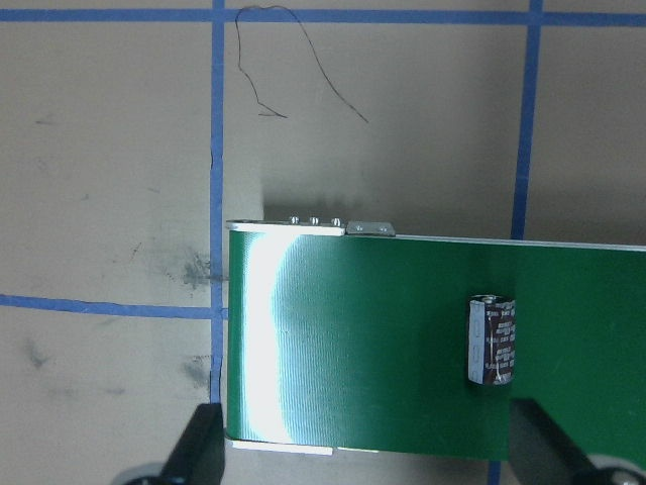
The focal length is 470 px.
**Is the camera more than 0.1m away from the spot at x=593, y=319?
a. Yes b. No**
a

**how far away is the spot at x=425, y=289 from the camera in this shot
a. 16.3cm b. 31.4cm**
b

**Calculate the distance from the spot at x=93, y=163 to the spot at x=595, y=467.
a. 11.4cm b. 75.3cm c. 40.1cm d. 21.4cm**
c

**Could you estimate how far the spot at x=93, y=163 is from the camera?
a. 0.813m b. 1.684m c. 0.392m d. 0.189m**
c

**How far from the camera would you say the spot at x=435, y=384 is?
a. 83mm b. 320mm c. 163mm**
b

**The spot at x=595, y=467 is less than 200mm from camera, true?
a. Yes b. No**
a

